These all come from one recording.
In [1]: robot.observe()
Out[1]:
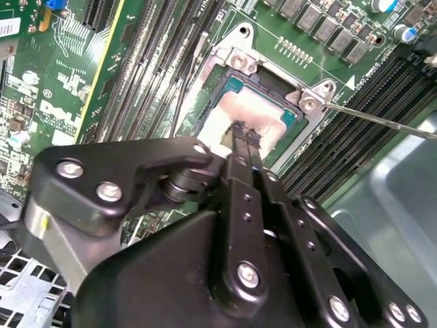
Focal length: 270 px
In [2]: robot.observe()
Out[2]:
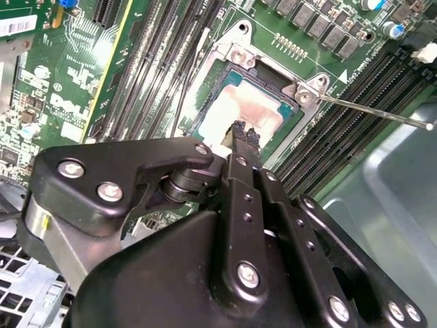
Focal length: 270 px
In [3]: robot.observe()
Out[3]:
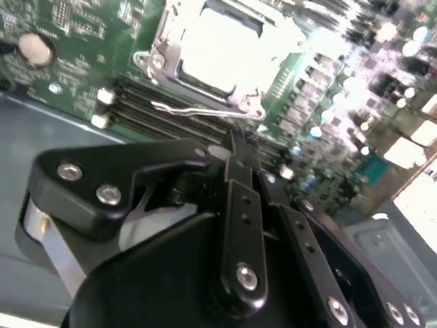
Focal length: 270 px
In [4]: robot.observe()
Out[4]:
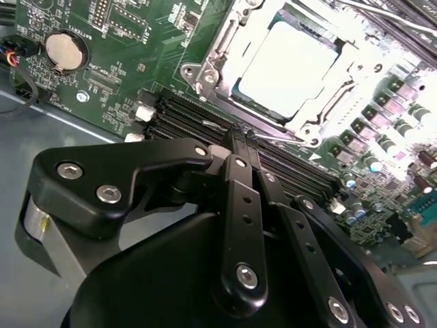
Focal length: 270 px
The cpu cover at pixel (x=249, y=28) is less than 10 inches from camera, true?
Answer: Yes.
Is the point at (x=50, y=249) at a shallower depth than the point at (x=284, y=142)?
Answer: Yes.
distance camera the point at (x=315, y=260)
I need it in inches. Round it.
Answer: From the viewpoint of this photo, the point at (x=315, y=260) is 3 inches away.
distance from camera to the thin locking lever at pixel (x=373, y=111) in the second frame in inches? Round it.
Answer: The thin locking lever at pixel (x=373, y=111) in the second frame appears at a camera distance of 5 inches.
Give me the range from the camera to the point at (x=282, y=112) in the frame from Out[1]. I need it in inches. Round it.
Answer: Looking through the camera, the point at (x=282, y=112) in the frame from Out[1] is about 6 inches away.
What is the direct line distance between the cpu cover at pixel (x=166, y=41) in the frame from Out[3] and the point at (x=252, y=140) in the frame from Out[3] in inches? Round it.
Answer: The straight-line distance between the cpu cover at pixel (x=166, y=41) in the frame from Out[3] and the point at (x=252, y=140) in the frame from Out[3] is 3 inches.
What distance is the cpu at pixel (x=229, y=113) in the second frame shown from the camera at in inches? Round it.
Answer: The depth at the cpu at pixel (x=229, y=113) in the second frame shown is 7 inches.
